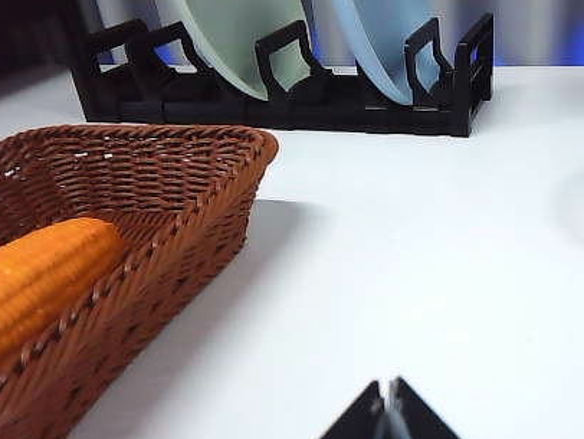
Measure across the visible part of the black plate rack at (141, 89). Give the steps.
Actual span ≈ 41.7 cm
Edge pixels: (75, 82), (491, 75)
Span in pixels = sqrt((491 - 75)^2 + (82 - 75)^2) = 416 px
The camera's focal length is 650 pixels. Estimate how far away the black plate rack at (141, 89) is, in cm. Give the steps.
Distance = focal length * actual span / span in pixels = 650 * 41.7 / 416 = 65.2 cm
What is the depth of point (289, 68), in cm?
66.9
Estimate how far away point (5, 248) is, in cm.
31.3
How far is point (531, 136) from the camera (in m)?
0.56
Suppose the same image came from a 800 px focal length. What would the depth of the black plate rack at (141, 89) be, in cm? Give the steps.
Distance = focal length * actual span / span in pixels = 800 * 41.7 / 416 = 80.2 cm
